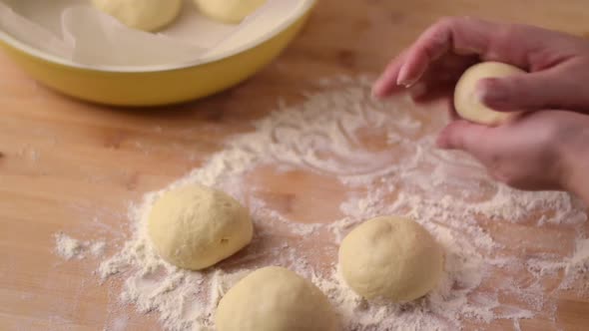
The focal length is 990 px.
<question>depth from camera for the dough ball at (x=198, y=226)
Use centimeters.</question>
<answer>64.1 centimeters</answer>
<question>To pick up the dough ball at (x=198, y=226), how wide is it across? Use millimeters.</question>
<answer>68 millimeters</answer>
